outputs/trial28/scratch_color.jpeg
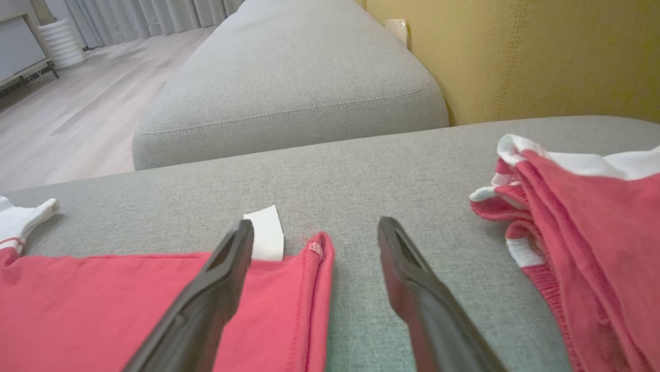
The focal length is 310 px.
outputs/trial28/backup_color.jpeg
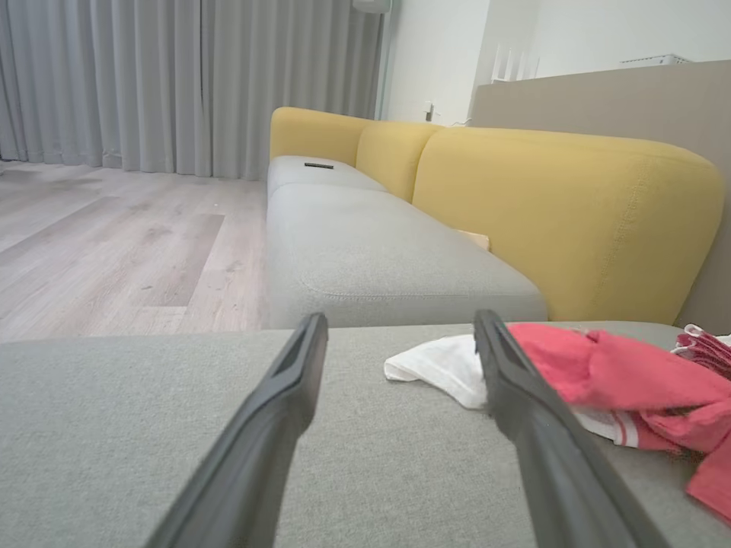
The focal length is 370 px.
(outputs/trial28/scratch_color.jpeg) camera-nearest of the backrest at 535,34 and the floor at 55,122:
The backrest.
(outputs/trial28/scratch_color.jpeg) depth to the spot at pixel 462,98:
20.5 inches.
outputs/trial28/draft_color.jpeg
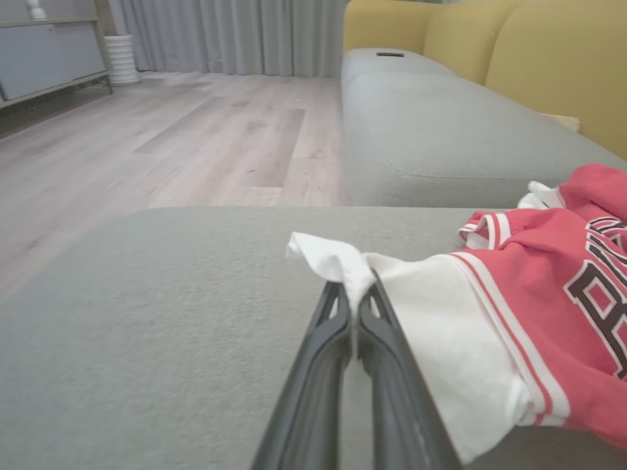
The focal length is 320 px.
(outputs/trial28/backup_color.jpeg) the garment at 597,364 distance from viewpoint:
10.8 inches.
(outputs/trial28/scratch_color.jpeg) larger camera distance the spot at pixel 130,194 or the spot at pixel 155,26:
The spot at pixel 155,26.
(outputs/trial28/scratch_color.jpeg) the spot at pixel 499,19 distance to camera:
16.3 inches.
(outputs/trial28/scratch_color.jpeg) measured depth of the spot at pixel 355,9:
39.1 inches.
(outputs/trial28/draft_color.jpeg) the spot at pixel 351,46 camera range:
99.6 inches.
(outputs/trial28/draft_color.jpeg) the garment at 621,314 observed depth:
5.6 inches.
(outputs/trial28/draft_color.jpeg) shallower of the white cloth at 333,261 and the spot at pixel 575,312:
The white cloth at 333,261.
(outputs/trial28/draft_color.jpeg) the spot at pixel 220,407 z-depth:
7.0 inches.
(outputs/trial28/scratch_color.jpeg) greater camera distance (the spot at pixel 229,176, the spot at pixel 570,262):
The spot at pixel 229,176.
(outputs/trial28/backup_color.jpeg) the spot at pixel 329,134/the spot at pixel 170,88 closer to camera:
The spot at pixel 329,134.
